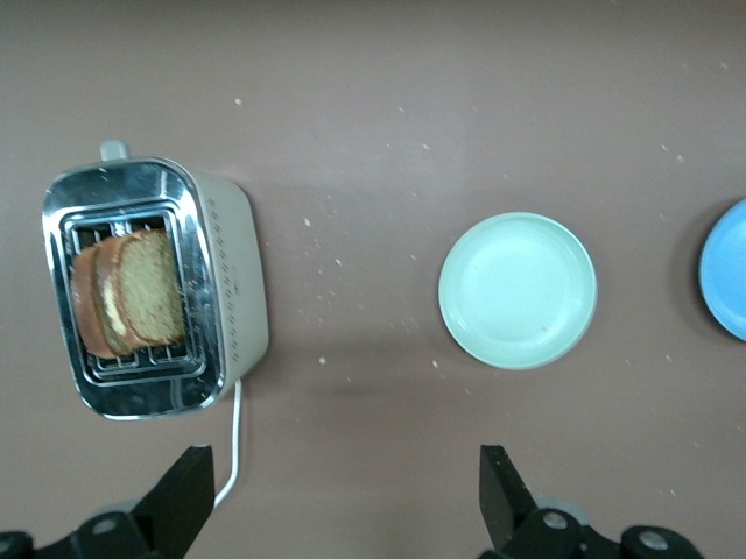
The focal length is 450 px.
x, y, z in m of the toaster relative to the camera (x forward, y right, z down)? Answer: (0.411, -0.235, -0.082)
What is the position of the bread slice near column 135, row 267 in m, measured from the camera along the axes x forward, y right, z down? Answer: (0.399, -0.214, -0.015)
